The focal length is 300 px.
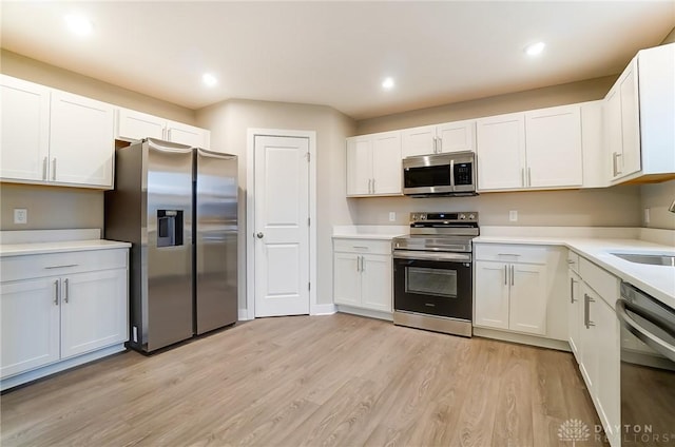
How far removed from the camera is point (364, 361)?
2393 millimetres

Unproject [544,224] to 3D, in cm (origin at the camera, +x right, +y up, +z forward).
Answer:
(211, -1, 307)

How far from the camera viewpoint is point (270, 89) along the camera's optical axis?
10.4 feet

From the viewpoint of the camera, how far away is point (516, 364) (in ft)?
7.61

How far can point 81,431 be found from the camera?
1602 millimetres

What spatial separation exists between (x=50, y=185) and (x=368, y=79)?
2872 millimetres

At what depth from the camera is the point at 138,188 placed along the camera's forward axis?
8.30 feet

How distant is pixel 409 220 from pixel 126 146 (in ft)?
10.3

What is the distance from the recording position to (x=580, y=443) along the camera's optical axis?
4.93ft

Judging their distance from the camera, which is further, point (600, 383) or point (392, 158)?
point (392, 158)

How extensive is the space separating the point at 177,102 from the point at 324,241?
7.73 ft

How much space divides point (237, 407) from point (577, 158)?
3.34 metres

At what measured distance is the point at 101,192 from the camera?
289 centimetres

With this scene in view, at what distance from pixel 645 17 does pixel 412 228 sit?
2.45m

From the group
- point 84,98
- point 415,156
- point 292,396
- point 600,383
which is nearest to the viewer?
point 600,383

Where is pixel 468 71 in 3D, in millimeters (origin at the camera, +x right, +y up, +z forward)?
(1208, 1402, 2777)

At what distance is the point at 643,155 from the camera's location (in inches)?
72.6

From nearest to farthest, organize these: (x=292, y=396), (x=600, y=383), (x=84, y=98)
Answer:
1. (x=600, y=383)
2. (x=292, y=396)
3. (x=84, y=98)

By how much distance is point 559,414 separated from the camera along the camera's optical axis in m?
1.71

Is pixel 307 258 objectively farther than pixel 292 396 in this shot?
Yes

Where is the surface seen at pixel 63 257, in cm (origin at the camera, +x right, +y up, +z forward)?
(-200, -25, 220)

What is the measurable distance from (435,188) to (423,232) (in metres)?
0.60

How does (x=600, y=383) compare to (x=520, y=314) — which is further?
(x=520, y=314)
